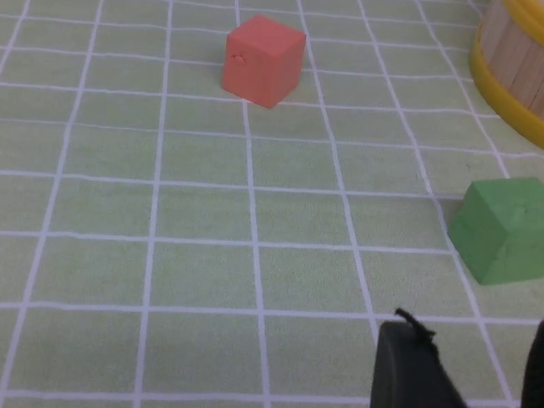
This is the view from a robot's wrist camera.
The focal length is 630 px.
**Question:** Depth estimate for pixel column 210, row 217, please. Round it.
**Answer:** 31 centimetres

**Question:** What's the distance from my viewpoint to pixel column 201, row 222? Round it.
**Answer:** 30 centimetres

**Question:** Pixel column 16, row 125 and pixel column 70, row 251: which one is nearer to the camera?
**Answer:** pixel column 70, row 251

